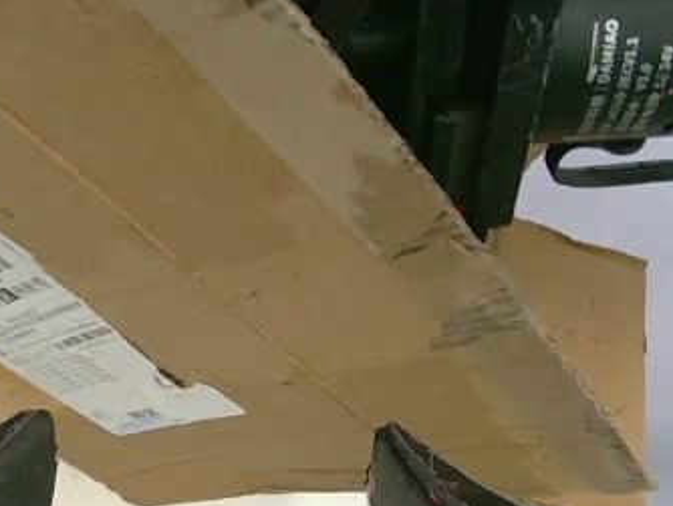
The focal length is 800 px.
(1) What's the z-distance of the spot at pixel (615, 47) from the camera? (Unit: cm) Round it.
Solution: 19 centimeters.
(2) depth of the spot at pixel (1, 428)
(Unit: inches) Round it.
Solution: 5 inches.
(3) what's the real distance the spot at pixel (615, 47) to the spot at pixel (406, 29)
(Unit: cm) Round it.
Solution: 5 centimeters.
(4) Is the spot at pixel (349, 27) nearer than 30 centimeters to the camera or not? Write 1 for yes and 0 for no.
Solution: 1
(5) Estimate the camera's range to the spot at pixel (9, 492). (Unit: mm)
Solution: 114 millimeters.
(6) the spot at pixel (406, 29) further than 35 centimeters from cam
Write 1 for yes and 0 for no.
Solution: 0
